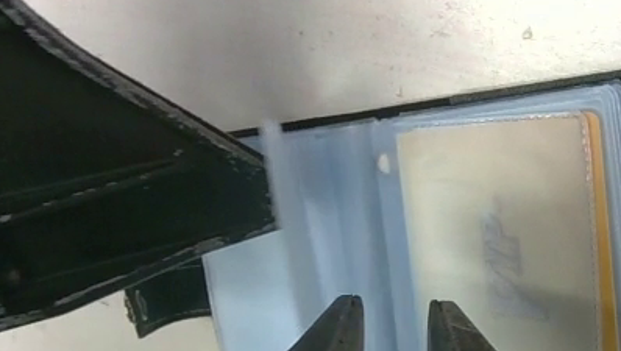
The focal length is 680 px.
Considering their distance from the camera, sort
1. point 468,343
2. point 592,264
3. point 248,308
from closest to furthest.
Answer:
point 468,343, point 592,264, point 248,308

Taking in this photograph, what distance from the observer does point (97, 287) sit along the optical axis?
163 mm

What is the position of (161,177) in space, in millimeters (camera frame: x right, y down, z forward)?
(-36, 1, 173)

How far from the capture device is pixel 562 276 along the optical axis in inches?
6.21

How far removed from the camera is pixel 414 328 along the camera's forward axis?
7.44 inches

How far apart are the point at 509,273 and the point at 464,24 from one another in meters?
0.066

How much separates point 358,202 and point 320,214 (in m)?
0.013

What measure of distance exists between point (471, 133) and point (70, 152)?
94 mm

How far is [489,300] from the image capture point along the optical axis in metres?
0.170

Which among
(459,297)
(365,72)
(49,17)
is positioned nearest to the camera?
(459,297)

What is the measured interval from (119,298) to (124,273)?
118 mm

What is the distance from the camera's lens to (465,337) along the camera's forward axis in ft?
0.360

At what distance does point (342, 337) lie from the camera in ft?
0.373

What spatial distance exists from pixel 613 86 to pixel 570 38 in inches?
0.78

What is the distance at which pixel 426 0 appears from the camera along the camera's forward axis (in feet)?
0.598

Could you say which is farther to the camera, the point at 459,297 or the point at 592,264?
the point at 459,297

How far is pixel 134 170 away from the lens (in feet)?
0.553

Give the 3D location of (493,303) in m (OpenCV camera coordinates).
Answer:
(0.048, 0.033, 0.170)

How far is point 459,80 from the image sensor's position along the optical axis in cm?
18.0

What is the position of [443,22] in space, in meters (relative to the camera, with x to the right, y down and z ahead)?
(0.036, -0.041, 0.180)

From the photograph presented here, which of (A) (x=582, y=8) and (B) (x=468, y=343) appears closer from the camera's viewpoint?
(B) (x=468, y=343)

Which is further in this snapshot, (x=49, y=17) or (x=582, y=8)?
(x=49, y=17)

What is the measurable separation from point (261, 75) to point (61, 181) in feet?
0.255
